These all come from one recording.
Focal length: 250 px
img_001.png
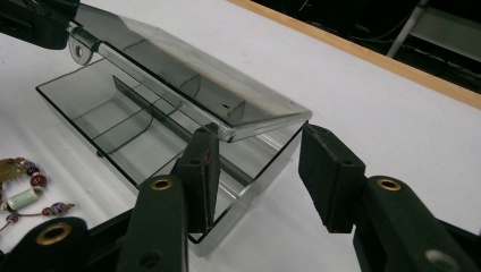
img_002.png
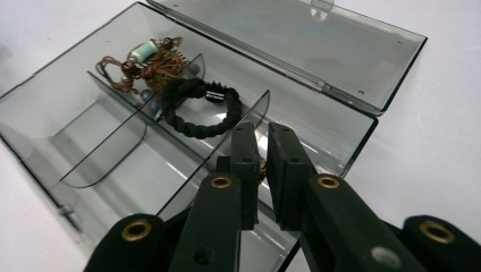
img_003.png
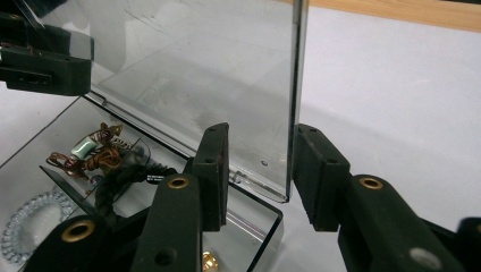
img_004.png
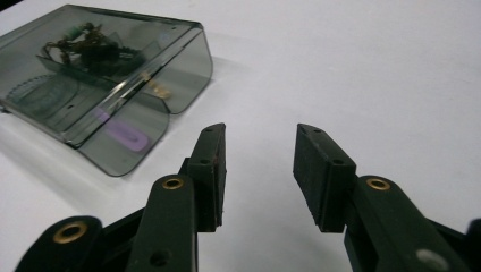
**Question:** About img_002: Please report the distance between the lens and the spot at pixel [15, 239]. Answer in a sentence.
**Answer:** Relative to the camera, the spot at pixel [15, 239] sits at a depth of 14.9 centimetres.

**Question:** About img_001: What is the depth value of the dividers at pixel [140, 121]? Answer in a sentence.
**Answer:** The estimated depth of the dividers at pixel [140, 121] from the camera is 22.0 centimetres.

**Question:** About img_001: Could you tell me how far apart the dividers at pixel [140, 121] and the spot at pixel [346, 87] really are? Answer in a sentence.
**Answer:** The estimated distance from the spot at pixel [346, 87] to the dividers at pixel [140, 121] is 23.4 centimetres.

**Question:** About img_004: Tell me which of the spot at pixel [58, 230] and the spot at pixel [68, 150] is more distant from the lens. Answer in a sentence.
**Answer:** Depth comparison of the spot at pixel [58, 230] and the spot at pixel [68, 150]: the farther is the spot at pixel [68, 150].

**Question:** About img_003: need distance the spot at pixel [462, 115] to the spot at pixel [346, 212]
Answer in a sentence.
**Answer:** The estimated distance from the spot at pixel [346, 212] to the spot at pixel [462, 115] is 17.0 centimetres.

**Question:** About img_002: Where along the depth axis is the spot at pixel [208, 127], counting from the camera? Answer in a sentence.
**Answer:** The distance between the lens and the spot at pixel [208, 127] is 14.6 centimetres.

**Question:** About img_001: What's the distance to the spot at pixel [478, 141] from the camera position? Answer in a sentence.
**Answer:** The spot at pixel [478, 141] lies at roughly 25.4 centimetres from the camera.

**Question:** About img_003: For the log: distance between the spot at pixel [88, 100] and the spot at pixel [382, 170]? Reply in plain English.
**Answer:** Straight-line distance, the spot at pixel [88, 100] to the spot at pixel [382, 170]: 28.2 centimetres.

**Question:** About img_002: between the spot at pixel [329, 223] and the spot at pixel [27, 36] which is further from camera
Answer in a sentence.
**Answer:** As for the spot at pixel [329, 223] and the spot at pixel [27, 36], the farther away is the spot at pixel [27, 36].

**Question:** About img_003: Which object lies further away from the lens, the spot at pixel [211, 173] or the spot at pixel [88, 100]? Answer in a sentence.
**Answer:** Comparing how far the spot at pixel [211, 173] and the spot at pixel [88, 100] are from the camera, the farther is the spot at pixel [88, 100].

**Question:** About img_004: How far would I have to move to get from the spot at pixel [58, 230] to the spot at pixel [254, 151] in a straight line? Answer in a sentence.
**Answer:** The straight-line distance between the spot at pixel [58, 230] and the spot at pixel [254, 151] is 12.2 centimetres.

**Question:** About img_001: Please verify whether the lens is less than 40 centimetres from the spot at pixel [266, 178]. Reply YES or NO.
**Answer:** YES

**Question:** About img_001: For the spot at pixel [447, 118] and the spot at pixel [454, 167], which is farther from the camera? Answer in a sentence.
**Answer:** In terms of distance to the camera, between the spot at pixel [447, 118] and the spot at pixel [454, 167] the larger belongs to the spot at pixel [447, 118].

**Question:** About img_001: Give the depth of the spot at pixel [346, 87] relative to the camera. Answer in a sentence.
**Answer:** The spot at pixel [346, 87] sits 29.6 centimetres from the camera.

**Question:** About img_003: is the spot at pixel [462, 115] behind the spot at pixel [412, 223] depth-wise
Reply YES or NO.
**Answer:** YES

